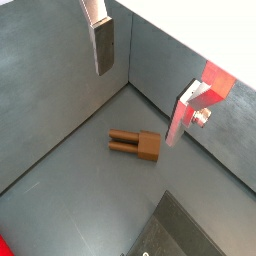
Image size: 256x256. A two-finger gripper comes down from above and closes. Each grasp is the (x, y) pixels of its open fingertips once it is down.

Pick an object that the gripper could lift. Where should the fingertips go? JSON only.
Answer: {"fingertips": [[136, 167], [140, 129]]}

